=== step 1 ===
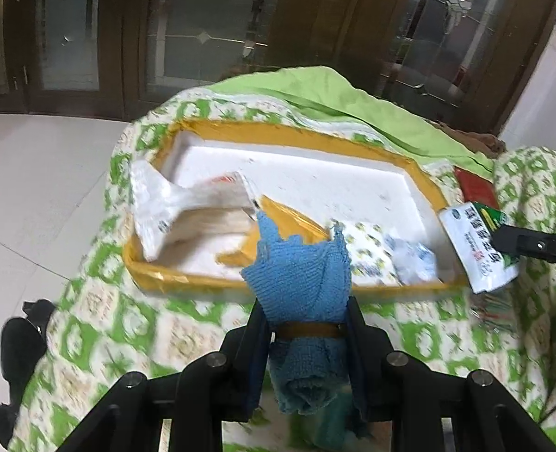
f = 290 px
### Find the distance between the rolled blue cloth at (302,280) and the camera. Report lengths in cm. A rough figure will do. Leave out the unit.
10

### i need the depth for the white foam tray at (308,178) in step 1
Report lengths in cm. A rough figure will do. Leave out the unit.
32

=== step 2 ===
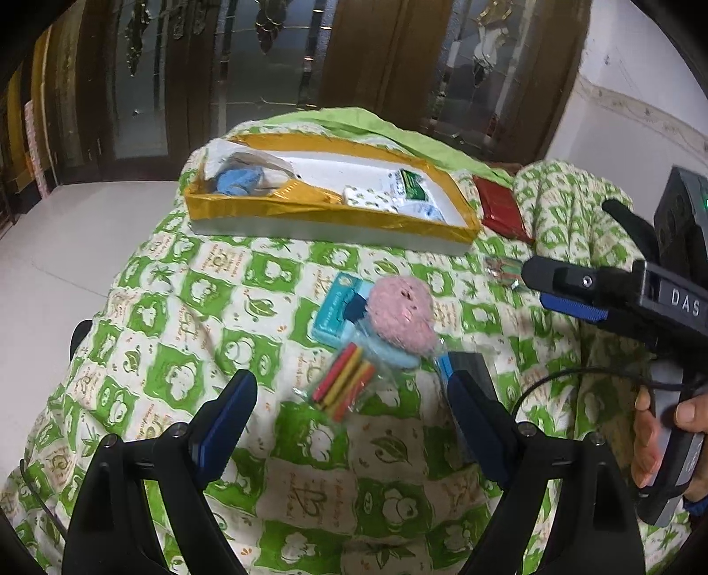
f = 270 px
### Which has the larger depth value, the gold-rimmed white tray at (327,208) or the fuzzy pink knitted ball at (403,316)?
gold-rimmed white tray

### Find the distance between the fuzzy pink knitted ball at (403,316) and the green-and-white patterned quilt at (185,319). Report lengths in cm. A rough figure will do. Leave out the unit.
15

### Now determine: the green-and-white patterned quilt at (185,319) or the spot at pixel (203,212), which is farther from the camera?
spot at pixel (203,212)

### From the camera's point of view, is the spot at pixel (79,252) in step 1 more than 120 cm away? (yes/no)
no

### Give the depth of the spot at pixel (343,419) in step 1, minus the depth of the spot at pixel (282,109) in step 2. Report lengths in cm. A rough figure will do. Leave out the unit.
-77

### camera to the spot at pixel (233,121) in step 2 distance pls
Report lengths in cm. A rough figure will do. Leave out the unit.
96

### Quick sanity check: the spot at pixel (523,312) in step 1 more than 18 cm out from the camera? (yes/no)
yes

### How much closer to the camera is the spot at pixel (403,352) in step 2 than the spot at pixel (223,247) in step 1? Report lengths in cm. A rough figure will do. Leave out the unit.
8

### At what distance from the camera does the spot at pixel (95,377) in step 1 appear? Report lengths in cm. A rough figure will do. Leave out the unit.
15

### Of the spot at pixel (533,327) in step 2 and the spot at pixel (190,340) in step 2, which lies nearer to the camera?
spot at pixel (190,340) in step 2

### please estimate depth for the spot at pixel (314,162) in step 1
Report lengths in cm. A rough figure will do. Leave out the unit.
33

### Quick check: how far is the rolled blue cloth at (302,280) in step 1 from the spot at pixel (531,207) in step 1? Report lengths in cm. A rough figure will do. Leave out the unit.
40

